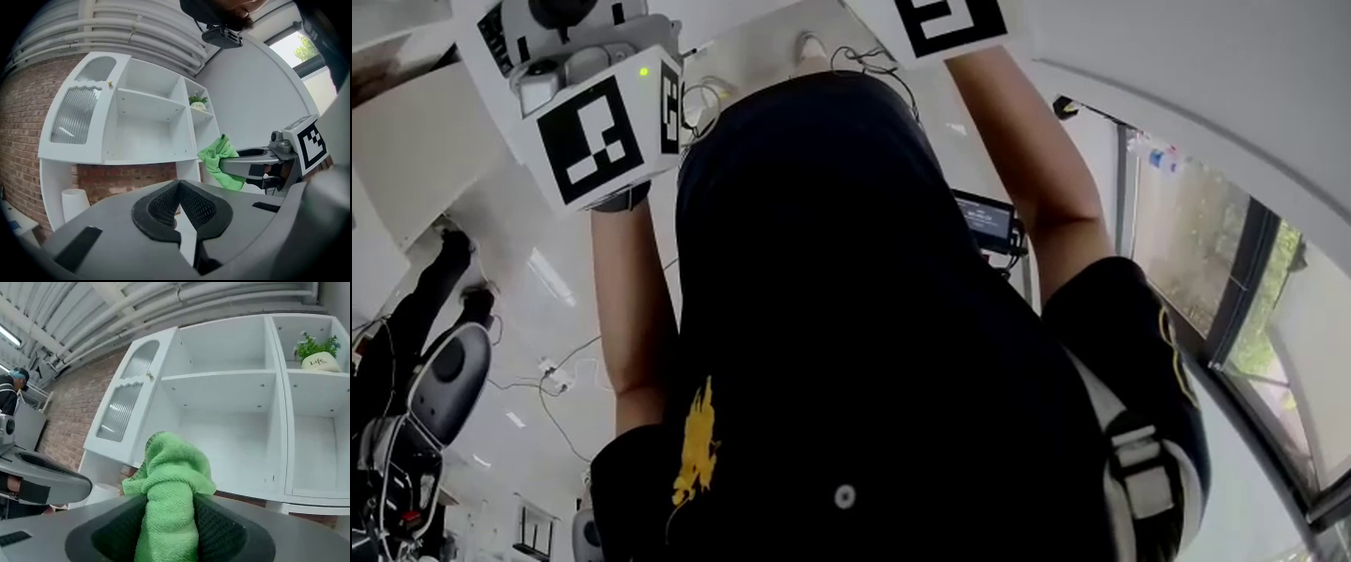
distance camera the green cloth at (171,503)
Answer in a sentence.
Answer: The green cloth at (171,503) sits about 8.4 cm away.
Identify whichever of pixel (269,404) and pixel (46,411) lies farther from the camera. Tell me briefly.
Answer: pixel (46,411)
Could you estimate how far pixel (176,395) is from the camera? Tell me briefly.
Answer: Roughly 59.2 cm from the viewpoint.
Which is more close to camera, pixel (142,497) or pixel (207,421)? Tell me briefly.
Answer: Pixel (142,497), I think.
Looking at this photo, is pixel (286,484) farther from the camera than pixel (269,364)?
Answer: No.
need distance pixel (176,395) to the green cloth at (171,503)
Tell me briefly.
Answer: Just about 53.3 cm.
